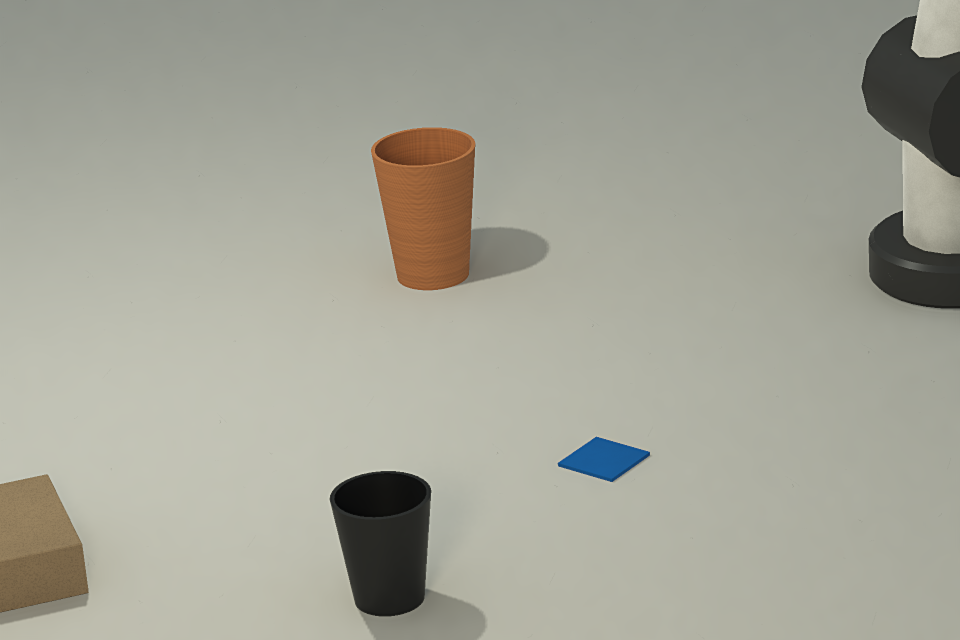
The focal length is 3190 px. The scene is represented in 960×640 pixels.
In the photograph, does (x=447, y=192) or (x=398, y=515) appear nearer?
(x=398, y=515)

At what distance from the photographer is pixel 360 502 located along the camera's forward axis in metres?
2.060

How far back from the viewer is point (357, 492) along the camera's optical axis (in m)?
2.057

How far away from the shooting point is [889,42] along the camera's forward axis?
2.405 m

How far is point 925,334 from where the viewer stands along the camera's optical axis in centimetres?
236.8

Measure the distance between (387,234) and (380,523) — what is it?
63.1cm

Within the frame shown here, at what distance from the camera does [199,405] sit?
92.09 inches

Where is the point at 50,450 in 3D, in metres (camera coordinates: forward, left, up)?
(2.288, 0.308, -0.094)

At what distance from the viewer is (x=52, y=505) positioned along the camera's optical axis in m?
2.130

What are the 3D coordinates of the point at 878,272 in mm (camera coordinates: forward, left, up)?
(2432, -304, 36)

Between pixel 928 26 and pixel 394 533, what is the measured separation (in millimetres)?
626

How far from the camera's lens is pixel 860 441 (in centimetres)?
222.0

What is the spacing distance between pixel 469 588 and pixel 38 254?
0.688 metres

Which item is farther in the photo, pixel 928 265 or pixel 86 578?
pixel 928 265

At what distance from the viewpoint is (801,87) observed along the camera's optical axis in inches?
111.88

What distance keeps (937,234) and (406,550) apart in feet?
1.937

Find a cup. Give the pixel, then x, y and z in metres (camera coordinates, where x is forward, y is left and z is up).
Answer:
(427,203), at (2.457, 0.040, 0.090)
